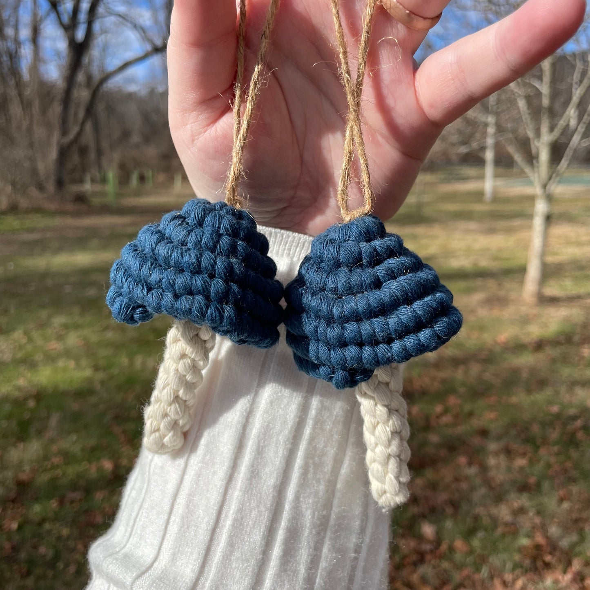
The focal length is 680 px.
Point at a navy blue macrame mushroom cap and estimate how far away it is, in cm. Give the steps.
Position in the image: (364, 303)
Opposite edges: (286, 327), (440, 282)
Span in pixels = sqrt((440 - 286)^2 + (327 - 282)^2) = 160 px
Actual span ≈ 5.2 cm
Distance = focal length * actual span / span in pixels = 680 * 5.2 / 160 = 22.1 cm
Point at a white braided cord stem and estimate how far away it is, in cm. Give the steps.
Position in the image: (386, 435)
Opposite edges: (381, 367), (390, 506)
Span in pixels = sqrt((390 - 381)^2 + (506 - 367)^2) = 139 px
Actual span ≈ 4.8 cm
Distance = focal length * actual span / span in pixels = 680 * 4.8 / 139 = 23.5 cm
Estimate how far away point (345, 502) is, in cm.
24.4
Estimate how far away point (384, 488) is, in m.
0.235
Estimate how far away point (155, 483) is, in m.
0.242
